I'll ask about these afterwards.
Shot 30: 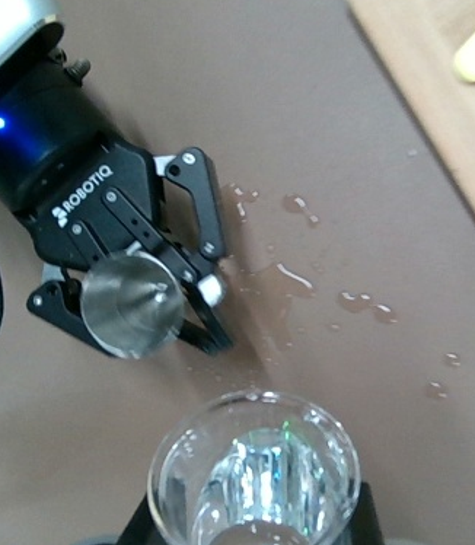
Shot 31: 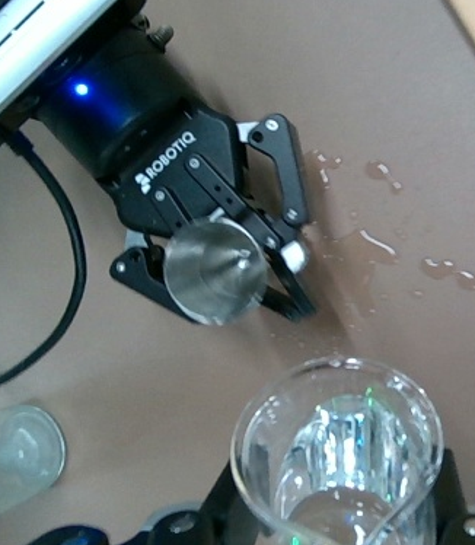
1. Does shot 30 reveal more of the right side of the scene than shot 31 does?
yes
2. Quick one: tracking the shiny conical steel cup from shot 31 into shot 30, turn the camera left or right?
left
